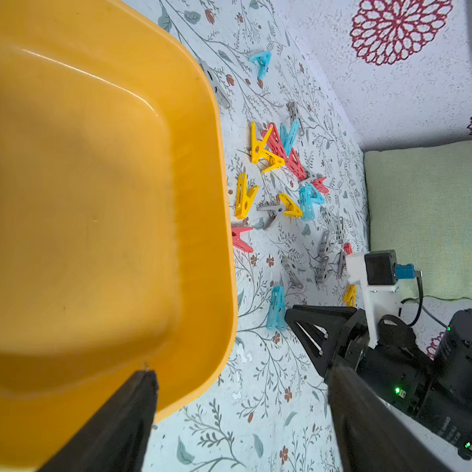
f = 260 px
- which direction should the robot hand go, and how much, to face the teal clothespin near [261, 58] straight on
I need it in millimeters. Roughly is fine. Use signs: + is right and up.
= (20, 132)
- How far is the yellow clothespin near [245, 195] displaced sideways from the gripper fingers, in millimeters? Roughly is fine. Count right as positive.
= -4
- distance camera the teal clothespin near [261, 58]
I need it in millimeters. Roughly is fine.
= 406
